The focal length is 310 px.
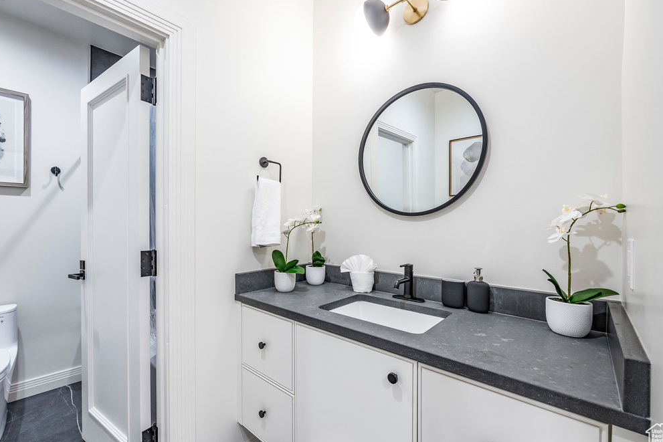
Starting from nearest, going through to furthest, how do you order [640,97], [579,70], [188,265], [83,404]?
[640,97] < [579,70] < [188,265] < [83,404]

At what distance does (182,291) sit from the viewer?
1.32 metres

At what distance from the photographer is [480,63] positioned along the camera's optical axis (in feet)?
4.24

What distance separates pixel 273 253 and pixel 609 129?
1413 millimetres

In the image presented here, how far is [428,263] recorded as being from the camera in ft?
4.69

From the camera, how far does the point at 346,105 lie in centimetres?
175

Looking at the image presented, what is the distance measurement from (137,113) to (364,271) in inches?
49.0

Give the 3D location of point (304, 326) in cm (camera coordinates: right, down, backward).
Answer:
(-11, 41, -119)

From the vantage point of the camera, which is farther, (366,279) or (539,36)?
(366,279)

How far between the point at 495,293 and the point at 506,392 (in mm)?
560

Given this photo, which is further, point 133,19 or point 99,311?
point 99,311

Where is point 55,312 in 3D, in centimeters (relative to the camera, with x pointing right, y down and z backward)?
(-197, 65, -220)

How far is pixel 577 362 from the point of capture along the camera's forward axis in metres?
0.77

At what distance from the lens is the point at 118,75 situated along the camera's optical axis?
143cm

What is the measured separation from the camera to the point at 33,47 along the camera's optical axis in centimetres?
212

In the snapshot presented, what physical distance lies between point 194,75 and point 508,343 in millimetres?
1570

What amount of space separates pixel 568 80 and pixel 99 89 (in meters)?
2.05

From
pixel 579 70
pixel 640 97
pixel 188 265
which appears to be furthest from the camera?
pixel 188 265

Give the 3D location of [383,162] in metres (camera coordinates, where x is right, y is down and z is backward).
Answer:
(0.27, -0.30, -1.59)

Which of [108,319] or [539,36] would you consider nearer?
[539,36]

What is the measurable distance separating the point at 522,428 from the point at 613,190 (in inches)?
32.2

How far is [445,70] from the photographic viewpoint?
1393mm

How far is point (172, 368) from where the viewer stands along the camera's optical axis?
1301mm
